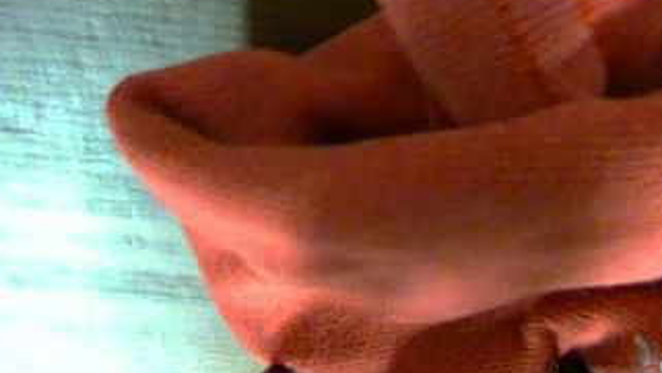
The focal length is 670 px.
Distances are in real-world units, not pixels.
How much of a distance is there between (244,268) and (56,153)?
0.129 feet

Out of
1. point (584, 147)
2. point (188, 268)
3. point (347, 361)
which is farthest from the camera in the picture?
point (188, 268)

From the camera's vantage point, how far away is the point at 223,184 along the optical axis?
0.08 meters

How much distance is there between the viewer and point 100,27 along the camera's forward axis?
0.312ft

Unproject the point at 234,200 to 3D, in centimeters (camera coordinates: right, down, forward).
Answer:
(-1.0, 0.2, 7.7)

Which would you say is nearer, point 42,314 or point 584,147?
point 584,147

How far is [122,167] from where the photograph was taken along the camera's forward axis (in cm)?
11.0

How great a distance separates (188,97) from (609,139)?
47mm

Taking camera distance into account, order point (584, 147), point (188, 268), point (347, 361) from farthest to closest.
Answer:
1. point (188, 268)
2. point (347, 361)
3. point (584, 147)

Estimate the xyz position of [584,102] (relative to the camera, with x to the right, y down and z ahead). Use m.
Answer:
(0.028, -0.009, 0.070)

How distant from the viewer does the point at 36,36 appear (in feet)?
0.32

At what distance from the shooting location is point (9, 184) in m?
0.12

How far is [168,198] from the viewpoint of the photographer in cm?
8.2

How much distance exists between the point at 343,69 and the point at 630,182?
0.04m

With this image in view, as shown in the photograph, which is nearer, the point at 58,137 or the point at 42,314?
the point at 58,137

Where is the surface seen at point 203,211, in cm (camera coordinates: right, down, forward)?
(-1.4, 0.3, 8.0)

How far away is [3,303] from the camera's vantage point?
0.13m

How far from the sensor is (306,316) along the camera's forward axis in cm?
9.1

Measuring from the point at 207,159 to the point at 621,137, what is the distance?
1.78 inches

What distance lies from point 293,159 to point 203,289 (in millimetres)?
55

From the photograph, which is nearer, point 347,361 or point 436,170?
point 436,170

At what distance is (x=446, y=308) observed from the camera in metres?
0.09

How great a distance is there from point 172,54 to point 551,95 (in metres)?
0.05
